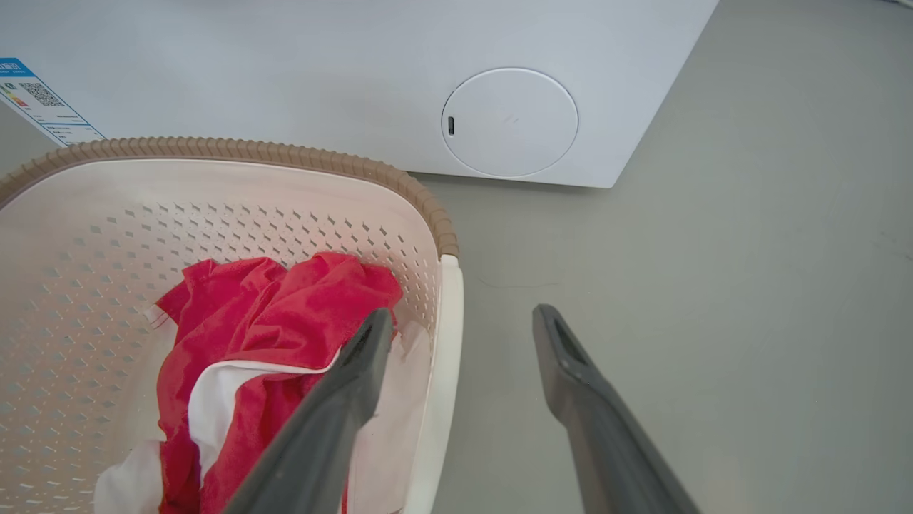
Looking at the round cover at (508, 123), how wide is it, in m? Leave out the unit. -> 0.122
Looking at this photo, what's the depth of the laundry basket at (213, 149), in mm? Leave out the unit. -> 212
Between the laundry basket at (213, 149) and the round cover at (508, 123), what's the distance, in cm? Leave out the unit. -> 23.4
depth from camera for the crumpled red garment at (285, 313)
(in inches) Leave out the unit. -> 8.2
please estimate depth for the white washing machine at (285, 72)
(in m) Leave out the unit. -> 0.296
